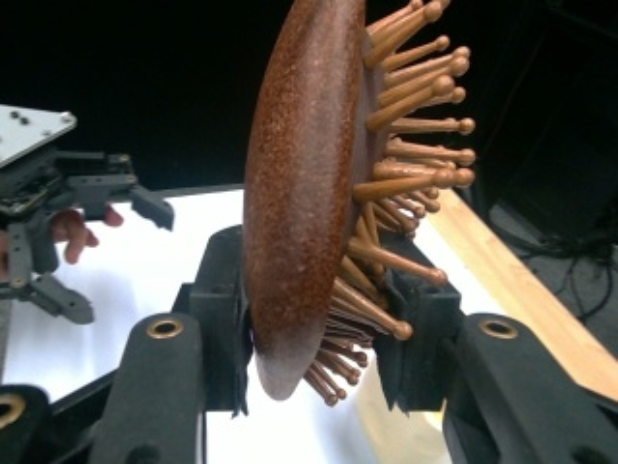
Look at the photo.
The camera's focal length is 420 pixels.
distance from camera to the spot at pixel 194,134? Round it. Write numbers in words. thirty-three inches
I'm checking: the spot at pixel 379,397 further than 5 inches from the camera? yes
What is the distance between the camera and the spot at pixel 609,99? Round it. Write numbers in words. fifty-two inches
